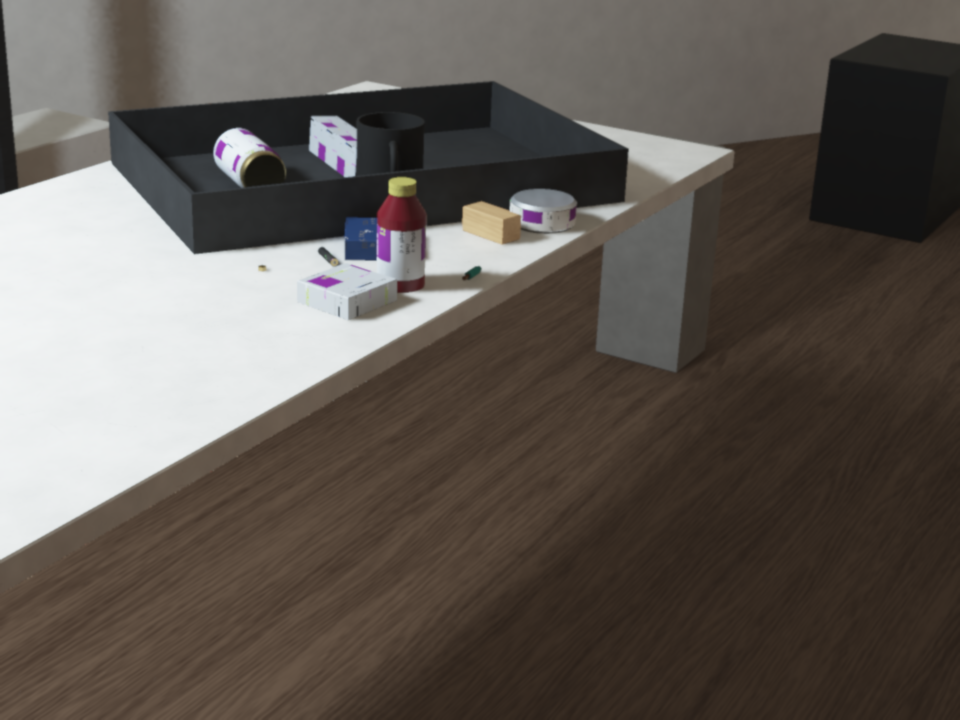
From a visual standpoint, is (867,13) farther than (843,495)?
Yes

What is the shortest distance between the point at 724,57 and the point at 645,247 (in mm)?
2165

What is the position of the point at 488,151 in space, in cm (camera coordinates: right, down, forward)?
(1.3, -31.0, 223.7)

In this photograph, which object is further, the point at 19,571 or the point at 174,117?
the point at 174,117

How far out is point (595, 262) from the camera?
4528 mm

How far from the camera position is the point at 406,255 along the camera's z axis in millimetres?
1687

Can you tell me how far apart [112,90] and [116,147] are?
8.597 feet

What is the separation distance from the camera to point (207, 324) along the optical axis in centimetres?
159.9

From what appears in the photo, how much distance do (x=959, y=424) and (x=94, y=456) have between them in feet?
8.901

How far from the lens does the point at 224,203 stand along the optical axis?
1785mm

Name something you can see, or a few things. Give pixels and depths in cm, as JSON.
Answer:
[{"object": "jar", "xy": [248, 159], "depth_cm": 196.1}, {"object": "box", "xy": [347, 291], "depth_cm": 163.0}]

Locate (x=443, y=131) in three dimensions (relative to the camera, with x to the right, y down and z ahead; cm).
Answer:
(-5.6, -35.3, 232.8)

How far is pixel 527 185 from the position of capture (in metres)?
1.965

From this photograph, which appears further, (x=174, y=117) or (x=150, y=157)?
(x=174, y=117)

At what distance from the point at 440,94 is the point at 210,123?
1.191 feet

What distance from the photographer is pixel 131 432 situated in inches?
53.65

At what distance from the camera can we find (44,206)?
1936 millimetres

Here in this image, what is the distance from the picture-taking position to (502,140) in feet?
7.529
